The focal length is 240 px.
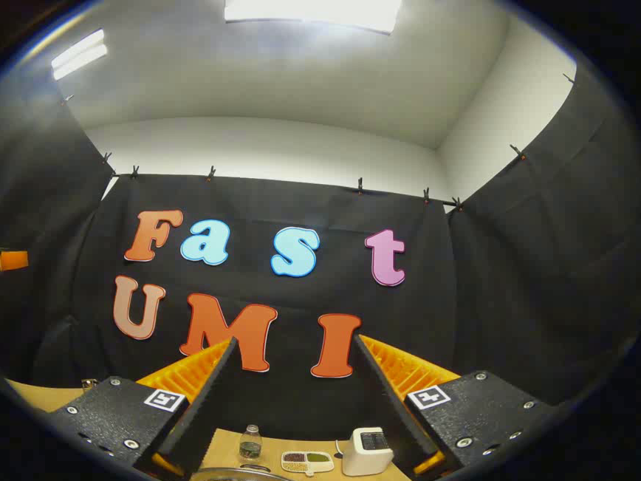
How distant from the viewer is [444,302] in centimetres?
90.1

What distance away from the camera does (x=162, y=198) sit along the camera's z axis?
3.266 feet

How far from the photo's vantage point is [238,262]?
35.75 inches

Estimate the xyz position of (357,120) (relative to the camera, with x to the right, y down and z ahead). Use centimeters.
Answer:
(48.1, -160.3, 246.3)

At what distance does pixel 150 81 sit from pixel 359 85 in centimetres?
230.0

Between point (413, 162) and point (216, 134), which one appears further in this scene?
point (413, 162)

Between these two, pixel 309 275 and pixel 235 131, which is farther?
pixel 235 131

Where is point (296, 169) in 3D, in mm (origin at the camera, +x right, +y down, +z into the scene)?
(-213, -747, 2093)

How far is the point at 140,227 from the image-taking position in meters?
0.884

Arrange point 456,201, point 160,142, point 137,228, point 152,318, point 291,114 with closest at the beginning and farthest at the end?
point 152,318, point 137,228, point 456,201, point 160,142, point 291,114

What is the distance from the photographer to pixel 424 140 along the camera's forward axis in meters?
2.651

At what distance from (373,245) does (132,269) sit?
3.554 ft

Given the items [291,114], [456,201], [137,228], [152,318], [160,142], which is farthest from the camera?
[291,114]

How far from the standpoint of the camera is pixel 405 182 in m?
2.341

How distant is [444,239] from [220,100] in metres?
2.651

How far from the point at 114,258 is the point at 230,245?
0.607 metres

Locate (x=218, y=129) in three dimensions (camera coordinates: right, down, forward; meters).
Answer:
(-1.057, -1.355, 2.103)

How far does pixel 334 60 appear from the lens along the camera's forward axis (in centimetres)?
163.3

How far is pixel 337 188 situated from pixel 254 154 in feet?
4.222

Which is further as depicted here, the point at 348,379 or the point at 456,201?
the point at 456,201

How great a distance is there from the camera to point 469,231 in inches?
40.35

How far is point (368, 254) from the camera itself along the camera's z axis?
3.258ft

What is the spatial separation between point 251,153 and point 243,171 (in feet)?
0.902
